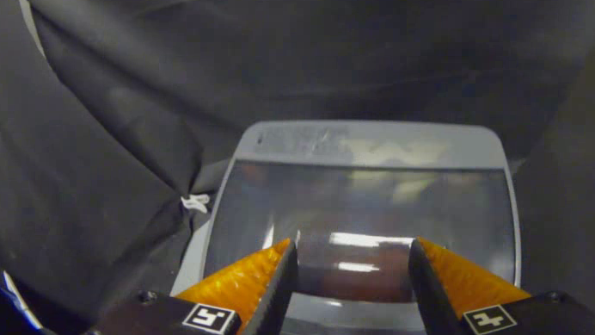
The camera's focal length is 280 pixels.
[request] How far from the camera would you say the point at x=407, y=150 is? Answer in a sentence.
[reply] I'd estimate 30.9 cm.
[request] how far away is the washing machine located at x=364, y=145 from the point at x=407, y=150
Tell me briefly.
[reply] Around 5.3 cm, point to point.
[request] How far does the camera sit from the washing machine located at x=364, y=145? Tell me briefly.
[reply] Roughly 32.9 cm from the viewpoint.
[request] Let me know the depth of the point at x=156, y=203. Tell me briefly.
[reply] Roughly 101.9 cm.
[request] Does the point at x=355, y=26 or the point at x=282, y=266 sit farther from the camera? Answer in a sentence.
[reply] The point at x=355, y=26 is the more distant one.
[request] distance from the point at x=483, y=151 to the point at x=282, y=266? Tell me briefly.
[reply] About 28.2 cm, straight-line.
